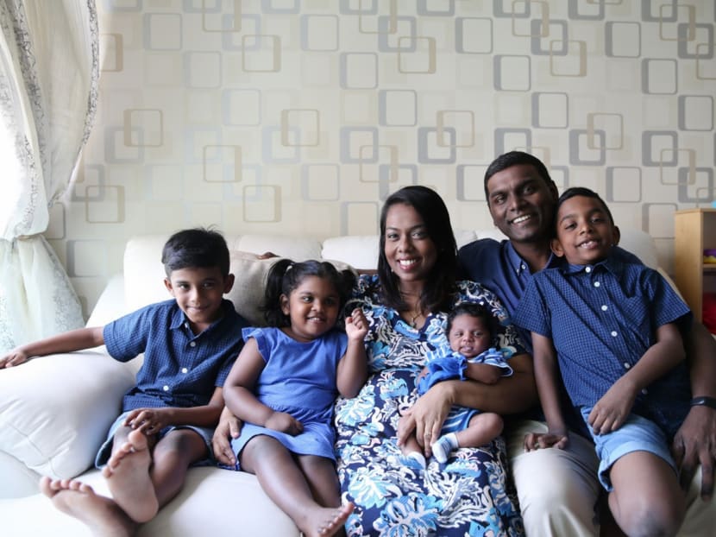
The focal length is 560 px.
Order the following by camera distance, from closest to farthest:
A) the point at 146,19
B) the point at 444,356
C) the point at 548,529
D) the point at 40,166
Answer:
the point at 548,529 → the point at 444,356 → the point at 40,166 → the point at 146,19

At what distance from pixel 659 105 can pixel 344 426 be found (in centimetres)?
218

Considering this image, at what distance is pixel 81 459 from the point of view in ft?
4.30

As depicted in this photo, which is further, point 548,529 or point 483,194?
point 483,194

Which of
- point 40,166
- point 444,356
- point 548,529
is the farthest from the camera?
point 40,166

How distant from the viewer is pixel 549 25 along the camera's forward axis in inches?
99.5

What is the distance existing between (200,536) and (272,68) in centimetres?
195

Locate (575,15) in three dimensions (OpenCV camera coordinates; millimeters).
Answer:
(992, -1153, 2535)

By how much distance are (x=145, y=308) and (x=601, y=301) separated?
50.3 inches

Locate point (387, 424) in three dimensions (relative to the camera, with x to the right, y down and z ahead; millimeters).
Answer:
(73, 384, 1374)

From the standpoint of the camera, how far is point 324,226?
2.50 meters

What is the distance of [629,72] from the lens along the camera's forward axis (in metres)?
2.56

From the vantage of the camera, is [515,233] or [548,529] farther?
[515,233]

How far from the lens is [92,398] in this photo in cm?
139

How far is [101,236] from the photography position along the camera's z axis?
2.43 m

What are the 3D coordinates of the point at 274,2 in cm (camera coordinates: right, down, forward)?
(-36, -117, 244)

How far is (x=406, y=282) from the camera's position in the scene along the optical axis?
1621 mm

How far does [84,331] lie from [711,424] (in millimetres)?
1647

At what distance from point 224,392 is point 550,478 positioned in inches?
32.3

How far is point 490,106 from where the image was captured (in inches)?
99.3

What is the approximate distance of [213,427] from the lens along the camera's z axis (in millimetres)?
1502

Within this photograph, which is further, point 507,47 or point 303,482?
point 507,47

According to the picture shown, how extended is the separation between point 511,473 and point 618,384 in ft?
1.08
